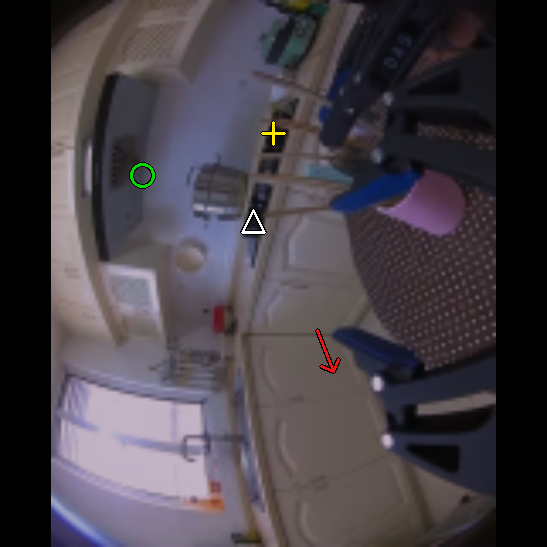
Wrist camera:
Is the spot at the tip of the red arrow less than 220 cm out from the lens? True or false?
true

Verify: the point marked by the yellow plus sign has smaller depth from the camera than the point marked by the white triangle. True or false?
true

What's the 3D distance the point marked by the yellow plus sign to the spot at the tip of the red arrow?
~123.9 cm

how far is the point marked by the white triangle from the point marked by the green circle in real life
~78.1 cm

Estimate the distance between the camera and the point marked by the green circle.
~96.8 cm

